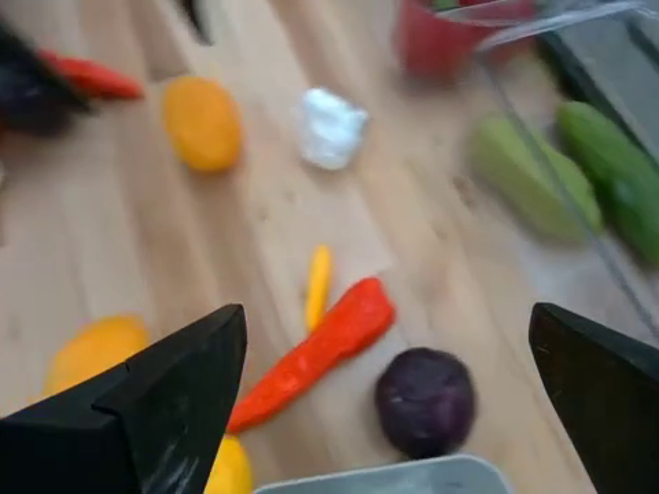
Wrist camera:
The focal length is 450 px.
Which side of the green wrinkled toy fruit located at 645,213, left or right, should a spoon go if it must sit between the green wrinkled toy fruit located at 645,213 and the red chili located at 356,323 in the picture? left
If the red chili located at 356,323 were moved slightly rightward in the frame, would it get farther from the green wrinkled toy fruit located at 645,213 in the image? no
